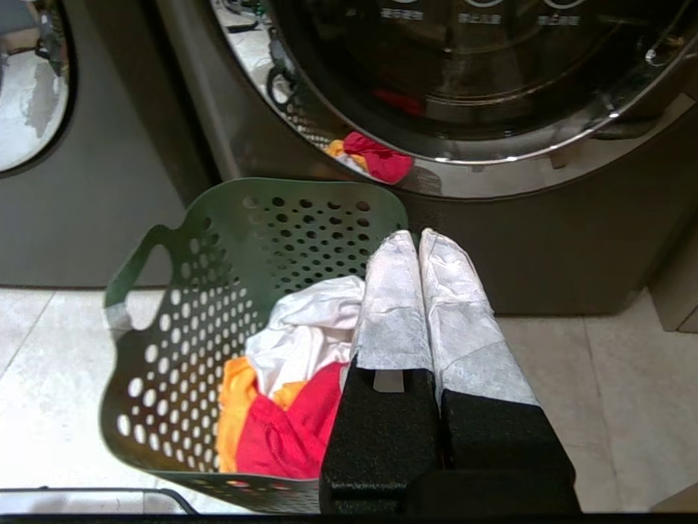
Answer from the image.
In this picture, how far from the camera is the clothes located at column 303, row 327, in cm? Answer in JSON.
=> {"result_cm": 71.5}
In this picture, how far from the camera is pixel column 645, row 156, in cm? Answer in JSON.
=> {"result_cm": 51.0}
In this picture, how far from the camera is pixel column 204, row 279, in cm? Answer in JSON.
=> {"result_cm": 62.1}
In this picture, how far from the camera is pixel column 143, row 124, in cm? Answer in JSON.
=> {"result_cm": 61.1}
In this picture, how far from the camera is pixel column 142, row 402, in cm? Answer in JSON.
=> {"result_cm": 49.4}
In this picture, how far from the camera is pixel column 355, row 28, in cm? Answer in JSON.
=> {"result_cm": 44.8}
